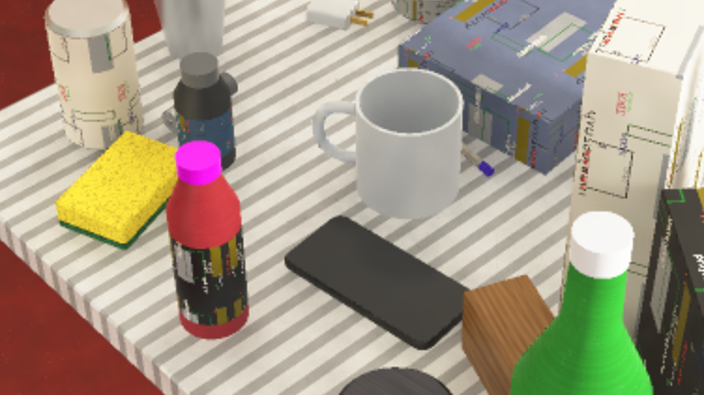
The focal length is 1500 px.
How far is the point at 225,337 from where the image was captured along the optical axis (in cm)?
108.9

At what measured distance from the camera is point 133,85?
122.1cm

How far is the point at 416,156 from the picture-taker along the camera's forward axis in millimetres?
1134

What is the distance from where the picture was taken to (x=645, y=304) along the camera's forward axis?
957 mm

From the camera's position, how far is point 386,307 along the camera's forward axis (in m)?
1.10

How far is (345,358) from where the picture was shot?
107.3cm

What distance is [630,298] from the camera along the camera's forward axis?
100.0 cm

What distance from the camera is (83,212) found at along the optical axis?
3.779 feet

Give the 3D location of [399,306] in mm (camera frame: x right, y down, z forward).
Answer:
(35, 79, 1098)

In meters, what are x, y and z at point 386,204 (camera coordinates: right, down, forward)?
(0.027, 0.006, 1.173)

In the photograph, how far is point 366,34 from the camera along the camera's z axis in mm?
1359
